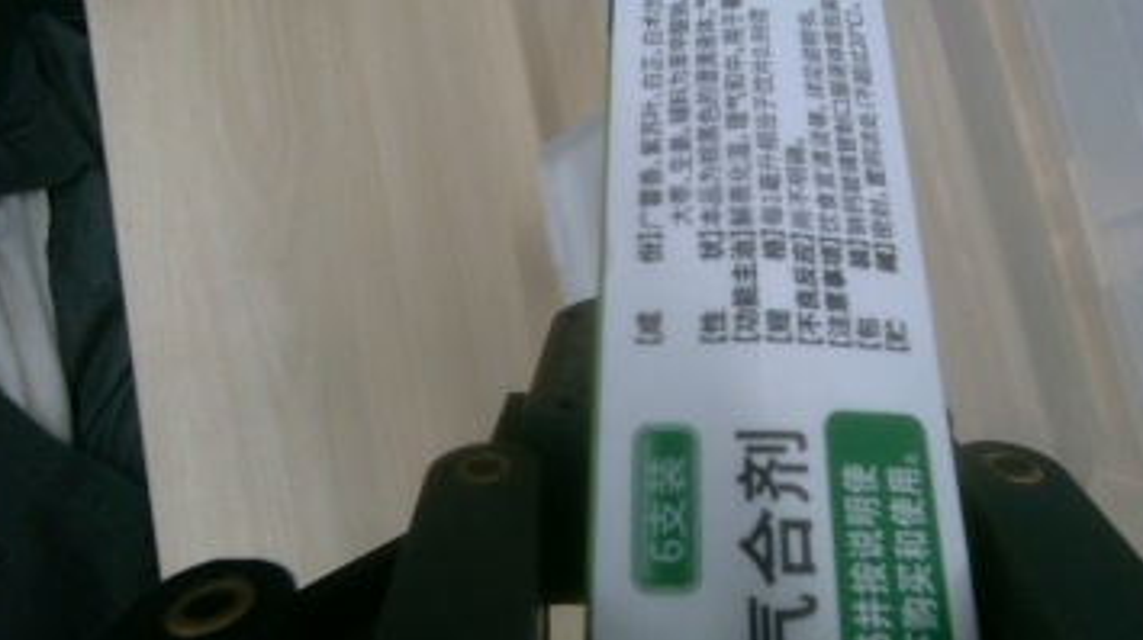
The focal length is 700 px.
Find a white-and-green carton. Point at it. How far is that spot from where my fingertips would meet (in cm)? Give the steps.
Where the fingertips would meet: pixel (694, 346), depth: about 11.2 cm
White-and-green carton: pixel (780, 554), depth: about 6.3 cm
Forward = object depth - fingertip depth = 6.3 - 11.2 = -4.9 cm
Right of the fingertips: about 0.4 cm
Down from the fingertips: about 1.6 cm
Distance = sqrt(forward^2 + right^2 + down^2) = sqrt((-4.9)^2 + 0.4^2 + 1.6^2) = 5.2 cm
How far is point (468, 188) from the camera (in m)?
0.304
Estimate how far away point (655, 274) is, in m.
0.073
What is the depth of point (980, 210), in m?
0.324
